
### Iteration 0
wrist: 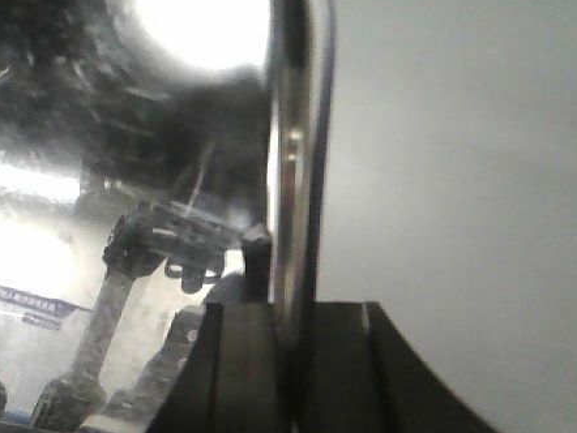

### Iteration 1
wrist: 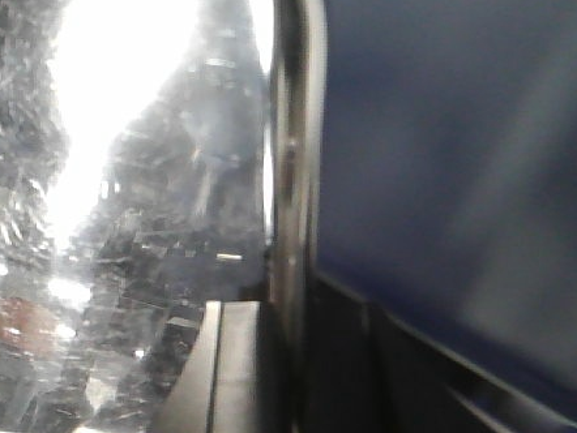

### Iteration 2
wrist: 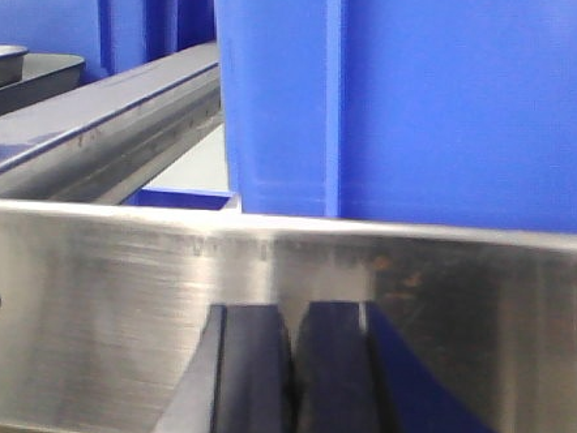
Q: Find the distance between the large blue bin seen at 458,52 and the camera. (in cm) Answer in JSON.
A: {"answer_cm": 17.0}
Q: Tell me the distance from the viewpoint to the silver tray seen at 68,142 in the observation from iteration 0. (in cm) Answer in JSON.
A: {"answer_cm": 17.6}
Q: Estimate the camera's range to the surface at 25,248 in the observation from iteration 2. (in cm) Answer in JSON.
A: {"answer_cm": 17.4}
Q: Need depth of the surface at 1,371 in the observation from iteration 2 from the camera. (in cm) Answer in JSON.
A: {"answer_cm": 19.1}
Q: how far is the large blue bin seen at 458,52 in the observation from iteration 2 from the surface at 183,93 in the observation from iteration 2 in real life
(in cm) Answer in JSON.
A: {"answer_cm": 22.5}
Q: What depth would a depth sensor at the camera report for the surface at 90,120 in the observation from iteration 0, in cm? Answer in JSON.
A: {"answer_cm": 17.5}
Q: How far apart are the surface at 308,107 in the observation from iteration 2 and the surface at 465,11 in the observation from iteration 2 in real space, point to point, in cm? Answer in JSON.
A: {"answer_cm": 5.0}
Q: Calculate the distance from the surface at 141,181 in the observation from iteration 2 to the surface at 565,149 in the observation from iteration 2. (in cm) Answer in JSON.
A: {"answer_cm": 22.5}
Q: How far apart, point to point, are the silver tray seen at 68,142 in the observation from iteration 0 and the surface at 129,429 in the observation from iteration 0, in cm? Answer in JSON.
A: {"answer_cm": 8.1}
